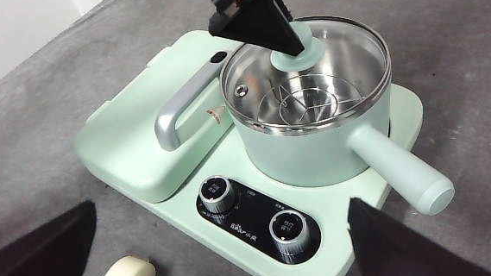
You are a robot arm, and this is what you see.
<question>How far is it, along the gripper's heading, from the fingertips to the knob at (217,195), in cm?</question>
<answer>22.3 cm.</answer>
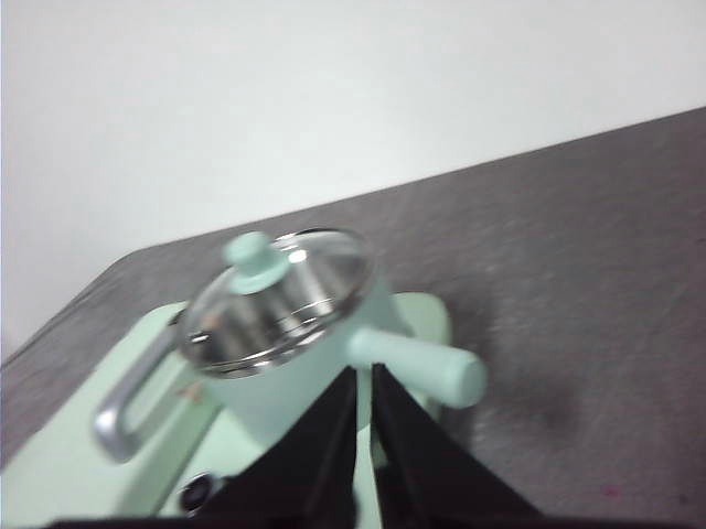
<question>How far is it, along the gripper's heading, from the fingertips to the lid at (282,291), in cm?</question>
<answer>21.5 cm.</answer>
